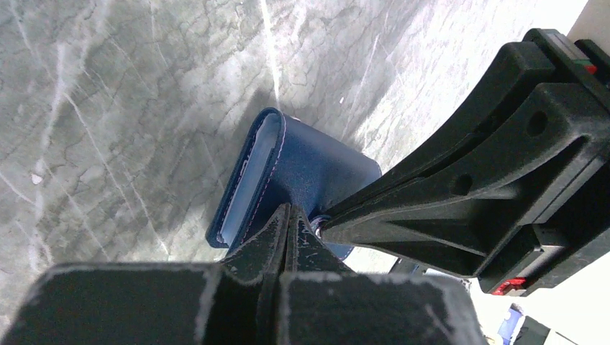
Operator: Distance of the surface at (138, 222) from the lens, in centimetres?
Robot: About 12.5 centimetres
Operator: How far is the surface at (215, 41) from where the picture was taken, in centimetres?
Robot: About 12.1 centimetres
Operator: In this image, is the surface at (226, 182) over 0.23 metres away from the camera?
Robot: No
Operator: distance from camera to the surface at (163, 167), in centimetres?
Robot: About 12.5 centimetres
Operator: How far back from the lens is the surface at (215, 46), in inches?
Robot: About 4.8 inches
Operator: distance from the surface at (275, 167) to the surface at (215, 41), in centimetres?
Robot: About 5.7 centimetres
